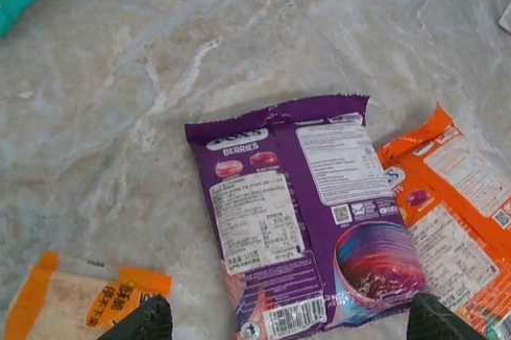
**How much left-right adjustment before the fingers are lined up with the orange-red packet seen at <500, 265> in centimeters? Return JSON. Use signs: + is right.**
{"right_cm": 14.4}

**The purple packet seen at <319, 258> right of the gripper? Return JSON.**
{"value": true}

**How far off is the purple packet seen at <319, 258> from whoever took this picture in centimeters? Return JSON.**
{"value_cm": 24.4}

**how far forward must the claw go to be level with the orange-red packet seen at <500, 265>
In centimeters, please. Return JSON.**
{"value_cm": 14.7}

